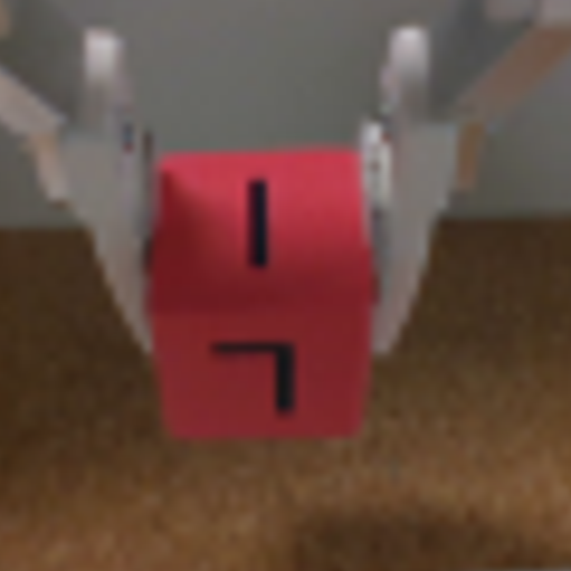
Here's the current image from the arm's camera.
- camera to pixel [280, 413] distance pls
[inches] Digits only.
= 7.1
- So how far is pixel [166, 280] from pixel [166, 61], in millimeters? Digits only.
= 333
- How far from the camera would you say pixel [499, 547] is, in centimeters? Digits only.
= 21.6
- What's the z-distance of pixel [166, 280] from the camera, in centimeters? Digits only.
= 15.7
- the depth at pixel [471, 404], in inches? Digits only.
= 11.3
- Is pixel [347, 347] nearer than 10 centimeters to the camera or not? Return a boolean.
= False
